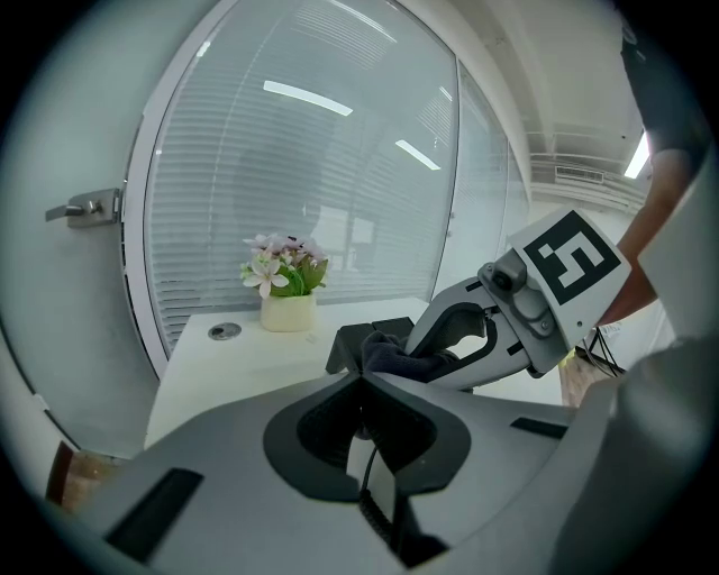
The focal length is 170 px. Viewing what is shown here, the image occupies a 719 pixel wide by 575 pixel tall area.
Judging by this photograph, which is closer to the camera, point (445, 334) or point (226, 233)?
point (445, 334)

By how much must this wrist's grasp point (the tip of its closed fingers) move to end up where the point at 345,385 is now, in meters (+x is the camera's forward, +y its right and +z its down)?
(-0.024, -0.015, 0.000)

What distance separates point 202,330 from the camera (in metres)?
0.268

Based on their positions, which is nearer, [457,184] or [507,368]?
[507,368]

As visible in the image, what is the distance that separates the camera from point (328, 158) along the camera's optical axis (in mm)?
393

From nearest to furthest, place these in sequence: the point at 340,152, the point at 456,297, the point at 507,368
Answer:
the point at 507,368 < the point at 456,297 < the point at 340,152

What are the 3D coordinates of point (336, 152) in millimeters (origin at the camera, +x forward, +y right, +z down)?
(396, -62, -384)

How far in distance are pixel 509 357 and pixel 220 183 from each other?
1.802ft

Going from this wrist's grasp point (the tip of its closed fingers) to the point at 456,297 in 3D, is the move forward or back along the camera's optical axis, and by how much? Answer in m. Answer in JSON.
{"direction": "forward", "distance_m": 0.044}

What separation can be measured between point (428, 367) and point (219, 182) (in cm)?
50.8

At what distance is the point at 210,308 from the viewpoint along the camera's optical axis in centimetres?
34.4

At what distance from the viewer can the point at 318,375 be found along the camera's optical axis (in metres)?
0.241

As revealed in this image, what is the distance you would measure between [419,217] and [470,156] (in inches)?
24.00

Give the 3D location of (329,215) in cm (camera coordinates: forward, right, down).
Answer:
(45.0, -8.2, -20.9)

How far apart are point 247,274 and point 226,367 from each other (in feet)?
0.497

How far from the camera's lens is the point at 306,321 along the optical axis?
35.2 cm

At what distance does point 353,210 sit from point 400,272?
307mm

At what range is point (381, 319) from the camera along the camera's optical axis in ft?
1.562

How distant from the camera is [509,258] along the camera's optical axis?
107 millimetres

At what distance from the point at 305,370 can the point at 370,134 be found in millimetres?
651

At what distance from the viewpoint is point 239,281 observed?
0.373 metres

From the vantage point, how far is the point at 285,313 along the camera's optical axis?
322 millimetres

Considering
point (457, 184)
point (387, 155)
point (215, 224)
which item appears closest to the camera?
point (215, 224)

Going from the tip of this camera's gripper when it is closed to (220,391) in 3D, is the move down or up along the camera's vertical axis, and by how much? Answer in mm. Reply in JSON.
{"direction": "down", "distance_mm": 81}

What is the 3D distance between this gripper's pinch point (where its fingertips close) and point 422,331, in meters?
0.075

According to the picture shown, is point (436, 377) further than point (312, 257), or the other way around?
point (312, 257)

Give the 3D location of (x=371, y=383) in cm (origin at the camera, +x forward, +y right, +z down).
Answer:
(9.2, 0.7, 5.5)
